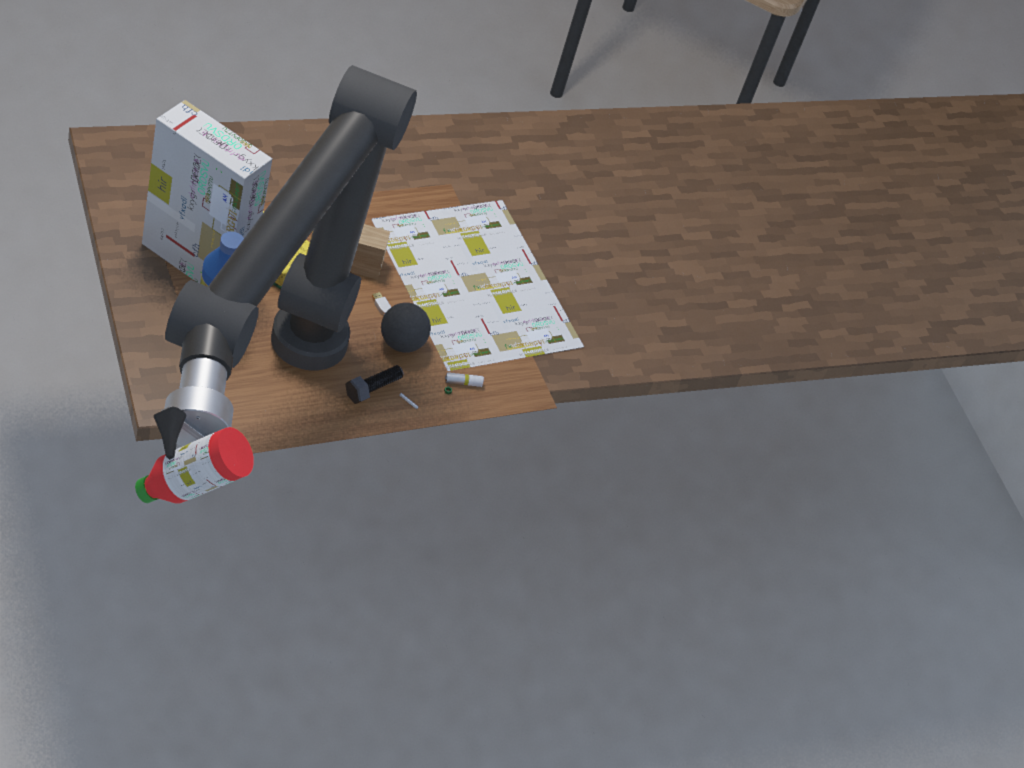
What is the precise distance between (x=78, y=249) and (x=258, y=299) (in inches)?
53.75

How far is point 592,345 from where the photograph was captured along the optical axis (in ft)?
9.27

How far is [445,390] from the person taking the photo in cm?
270.1

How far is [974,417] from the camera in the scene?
12.673 feet

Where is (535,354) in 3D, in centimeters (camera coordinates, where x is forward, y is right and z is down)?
(278.8, 3.3, -4.1)

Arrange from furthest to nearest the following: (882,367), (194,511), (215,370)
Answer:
(194,511) → (882,367) → (215,370)

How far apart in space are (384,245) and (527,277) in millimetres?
228

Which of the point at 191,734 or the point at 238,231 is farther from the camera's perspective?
the point at 191,734

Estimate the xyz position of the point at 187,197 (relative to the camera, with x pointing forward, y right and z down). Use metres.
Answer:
(2.647, -0.428, -0.246)

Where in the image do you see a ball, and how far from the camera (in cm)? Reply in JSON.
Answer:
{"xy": [405, 327], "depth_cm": 268.7}

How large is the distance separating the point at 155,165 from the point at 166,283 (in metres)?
0.17

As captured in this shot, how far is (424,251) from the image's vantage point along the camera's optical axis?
2.87 meters

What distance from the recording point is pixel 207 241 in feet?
8.77

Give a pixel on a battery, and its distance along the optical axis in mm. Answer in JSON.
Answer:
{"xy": [464, 379], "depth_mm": 2711}

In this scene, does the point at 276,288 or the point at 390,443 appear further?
the point at 390,443

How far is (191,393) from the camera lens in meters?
2.28

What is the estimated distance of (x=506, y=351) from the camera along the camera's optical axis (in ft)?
9.12

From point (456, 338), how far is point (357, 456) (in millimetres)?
764

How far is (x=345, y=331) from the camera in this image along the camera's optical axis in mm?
2691
